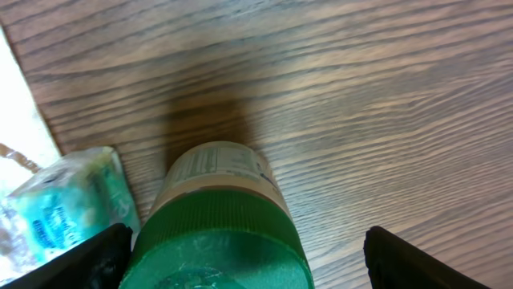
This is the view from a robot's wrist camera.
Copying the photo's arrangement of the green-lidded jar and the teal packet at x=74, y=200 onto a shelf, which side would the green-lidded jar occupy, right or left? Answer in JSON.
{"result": "right"}
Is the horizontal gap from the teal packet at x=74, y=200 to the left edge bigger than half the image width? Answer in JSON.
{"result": "no"}
